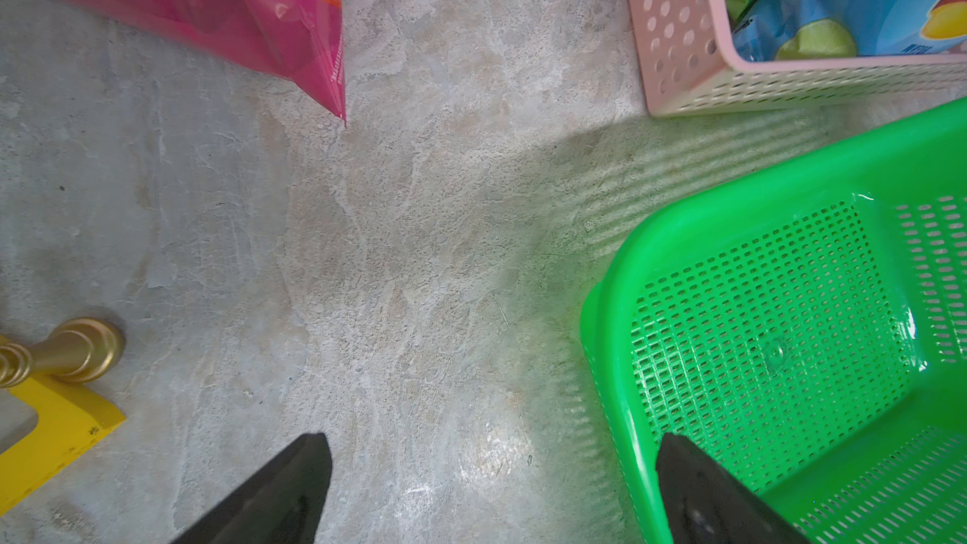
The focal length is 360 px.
Question: Measure how far the gold knob is from the gripper's fingertips.
Answer: 214 millimetres

Question: After going 90 millimetres forward, am I still short of the pink basket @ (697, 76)? Yes or no?
Answer: yes

Question: In the wrist view, how should the gripper be shifted to sit in line with the pink basket?
Answer: 127 millimetres right, 73 millimetres up

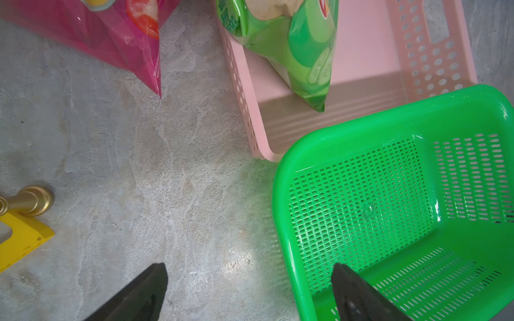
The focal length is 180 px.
Question: Measure how far the green bag @ (288, 30) is from the gripper's fingertips.
Answer: 156 millimetres

Question: After going 470 millimetres forward, am I still short of the pink basket @ (391, 69)? Yes or no?
Answer: no

Question: In the wrist view, how should the gripper be shifted to sit in line with the magenta bag @ (111, 29)?
Answer: 110 millimetres left, 114 millimetres up

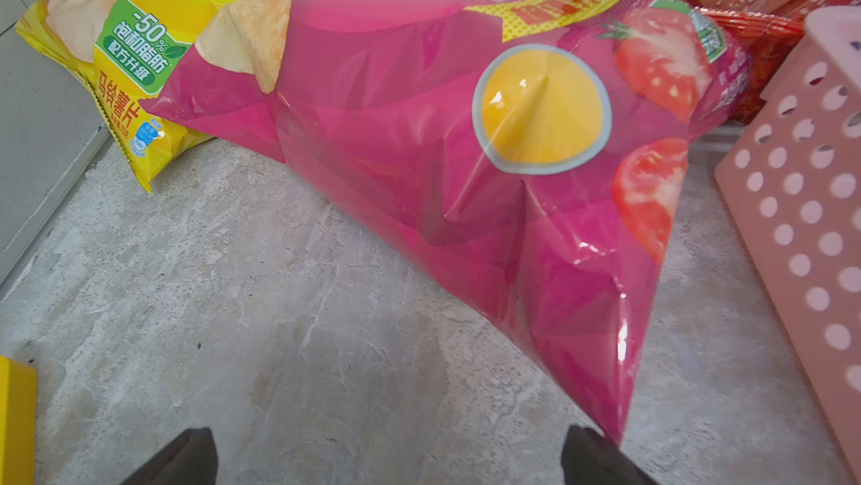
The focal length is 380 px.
Question: Measure how far the pink basket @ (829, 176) is from the gripper's fingertips.
Answer: 193 millimetres

Question: After going 20 millimetres forward, am I still short of the magenta bag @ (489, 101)? Yes or no?
Answer: yes

Question: In the wrist view, how should the gripper be shifted to sit in line with the magenta bag?
Answer: 27 millimetres right, 68 millimetres up

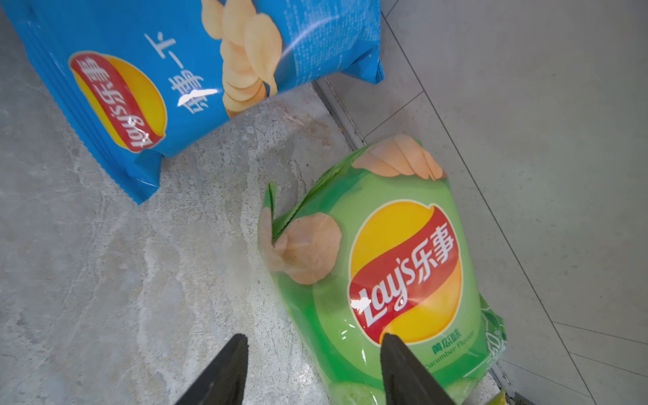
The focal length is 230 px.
Question: Measure how far the blue foil chip bag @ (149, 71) is from the gripper's fingertips.
Answer: 137 millimetres

